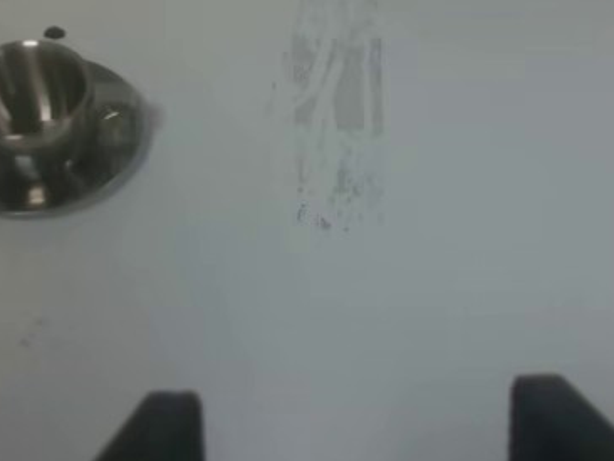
I'd like to know the distance between the surface at (86, 260) and the surface at (286, 186). Answer in centimeters. Format: JSON
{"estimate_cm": 9.1}

Is the surface at (520, 170) less than 80 centimeters away from where the picture was taken? Format: JSON
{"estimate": true}

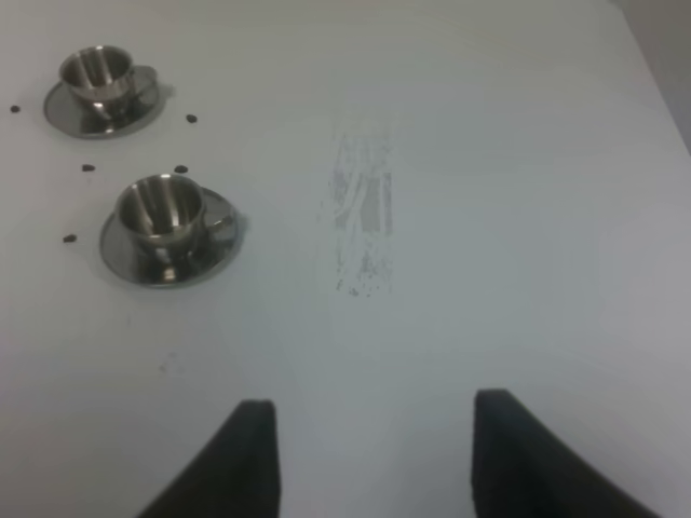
I'd like to know the distance between the surface at (59, 341) and the surface at (485, 492). Answer in centimeters. Format: JSON
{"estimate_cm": 35.2}

Is the surface at (515, 99) less than 43 centimeters away from where the picture was taken? Format: JSON
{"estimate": false}

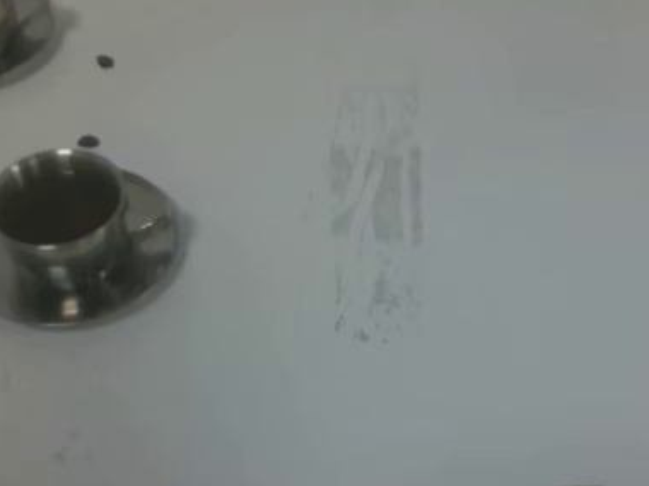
I'd like to know the distance between the surface at (116, 326) and the surface at (605, 261). Answer in centimeters. Format: JSON
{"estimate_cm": 21.5}

Is the surface at (135, 358) less than 20 centimeters away from where the picture was taken? Format: JSON
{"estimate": false}

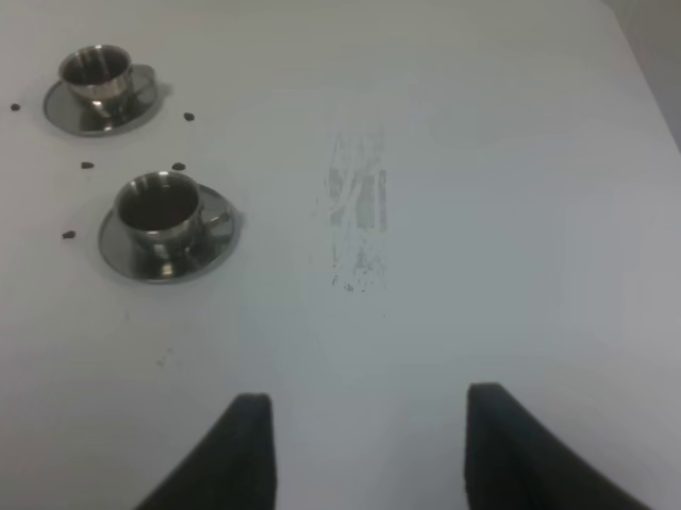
I'd like to know the distance between the surface at (491, 447) and the surface at (401, 114). Answer in centimeters. Format: JSON
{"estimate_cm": 47.6}

Is the surface at (458, 353) less than 60 centimeters away from where the picture was taken? Format: JSON
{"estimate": true}

